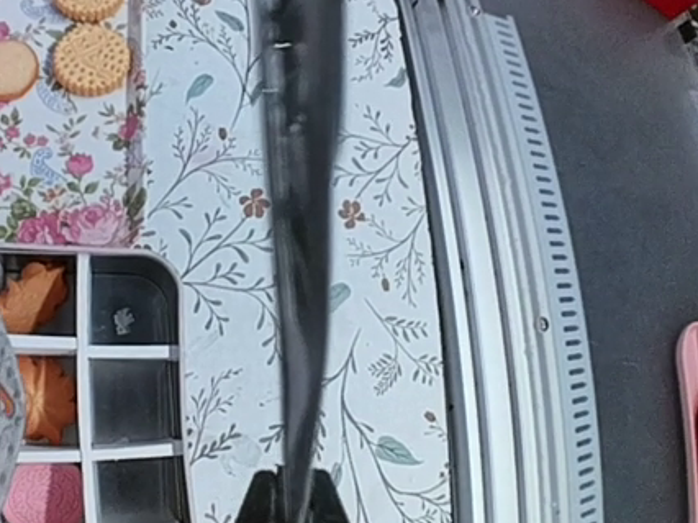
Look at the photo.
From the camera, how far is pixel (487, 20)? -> Close to 0.465 metres.
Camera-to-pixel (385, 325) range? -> It's 0.341 metres away.
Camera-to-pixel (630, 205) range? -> The depth is 0.481 metres.
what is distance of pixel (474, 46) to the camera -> 0.443 metres from the camera.
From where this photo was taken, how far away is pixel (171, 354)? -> The camera is 0.235 metres from pixel (171, 354).
